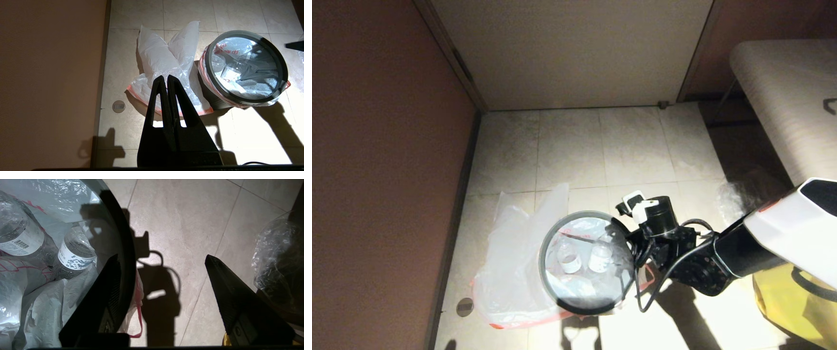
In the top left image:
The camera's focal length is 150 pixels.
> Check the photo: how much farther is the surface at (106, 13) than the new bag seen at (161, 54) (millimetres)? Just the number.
238
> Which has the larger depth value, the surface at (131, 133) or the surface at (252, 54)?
surface at (131, 133)
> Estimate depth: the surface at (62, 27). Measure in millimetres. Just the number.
398
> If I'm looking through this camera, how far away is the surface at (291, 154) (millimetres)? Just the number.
691
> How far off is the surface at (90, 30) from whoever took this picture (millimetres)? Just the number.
617
